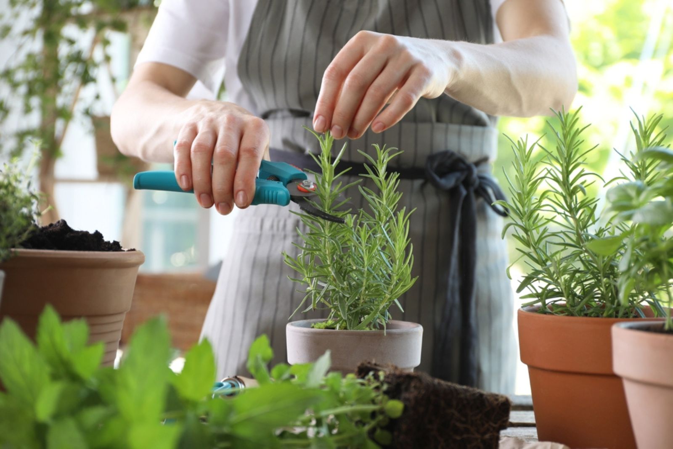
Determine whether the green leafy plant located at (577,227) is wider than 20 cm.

no

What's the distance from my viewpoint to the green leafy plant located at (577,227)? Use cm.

around 88.4 cm

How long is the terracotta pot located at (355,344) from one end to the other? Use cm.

around 11.7 cm

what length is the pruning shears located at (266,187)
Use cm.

around 21.6 cm

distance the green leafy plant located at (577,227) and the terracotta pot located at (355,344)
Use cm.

around 22.2 cm

